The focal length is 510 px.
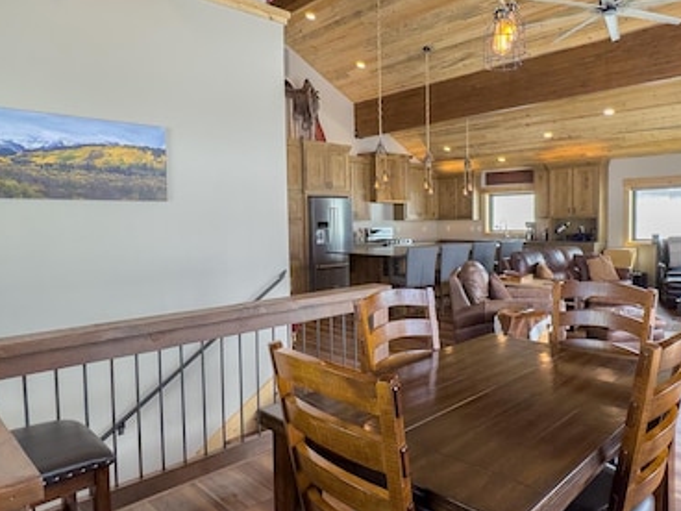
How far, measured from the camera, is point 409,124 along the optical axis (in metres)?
8.28

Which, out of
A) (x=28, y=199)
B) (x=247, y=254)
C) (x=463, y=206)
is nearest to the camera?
(x=28, y=199)

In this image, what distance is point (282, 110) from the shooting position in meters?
4.17

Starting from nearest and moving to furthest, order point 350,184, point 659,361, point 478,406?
point 659,361, point 478,406, point 350,184

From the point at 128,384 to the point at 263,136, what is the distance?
6.62 feet

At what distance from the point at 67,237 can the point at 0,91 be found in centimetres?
85

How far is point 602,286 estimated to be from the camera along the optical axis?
7.29ft

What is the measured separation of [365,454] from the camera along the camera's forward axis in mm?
1108

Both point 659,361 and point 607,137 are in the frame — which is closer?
point 659,361

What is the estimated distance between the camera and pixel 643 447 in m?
1.23

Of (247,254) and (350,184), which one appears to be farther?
(350,184)

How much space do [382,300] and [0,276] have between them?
2.23 metres

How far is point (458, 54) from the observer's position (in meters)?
6.76

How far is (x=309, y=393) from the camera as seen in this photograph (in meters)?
1.78

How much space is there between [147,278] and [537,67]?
5.43 meters

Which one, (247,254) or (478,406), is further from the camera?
(247,254)

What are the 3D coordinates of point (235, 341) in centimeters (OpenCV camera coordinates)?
(-78, 67, 411)

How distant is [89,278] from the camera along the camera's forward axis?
11.0 ft

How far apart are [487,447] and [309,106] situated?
6947mm

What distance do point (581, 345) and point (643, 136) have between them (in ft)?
22.2

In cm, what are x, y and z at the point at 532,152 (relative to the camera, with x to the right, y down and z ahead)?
(358, -189, 911)

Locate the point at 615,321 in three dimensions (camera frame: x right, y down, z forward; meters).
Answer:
(1.21, 0.29, 2.10)

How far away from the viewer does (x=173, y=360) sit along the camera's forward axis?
3.87m
